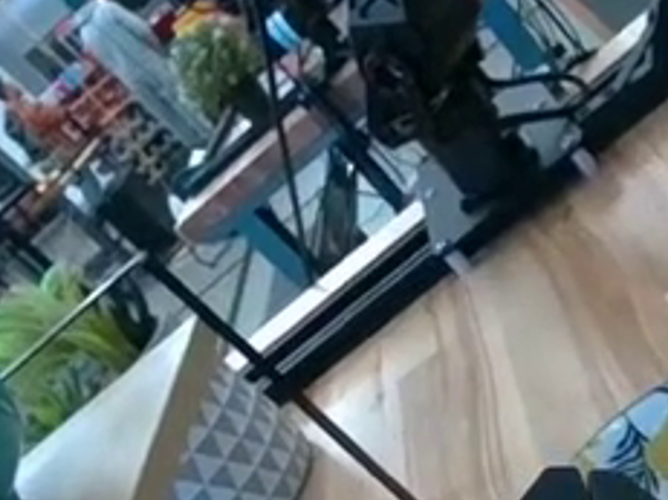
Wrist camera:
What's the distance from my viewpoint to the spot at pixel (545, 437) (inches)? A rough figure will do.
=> 17 inches
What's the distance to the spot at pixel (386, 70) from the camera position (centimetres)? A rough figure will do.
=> 61 centimetres
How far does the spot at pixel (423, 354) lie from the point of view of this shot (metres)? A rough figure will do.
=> 0.59 metres
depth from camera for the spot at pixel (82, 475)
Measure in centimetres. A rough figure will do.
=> 36 centimetres
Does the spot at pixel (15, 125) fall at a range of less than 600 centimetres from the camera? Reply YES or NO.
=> YES
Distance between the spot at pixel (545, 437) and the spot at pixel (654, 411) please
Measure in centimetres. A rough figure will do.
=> 14 centimetres
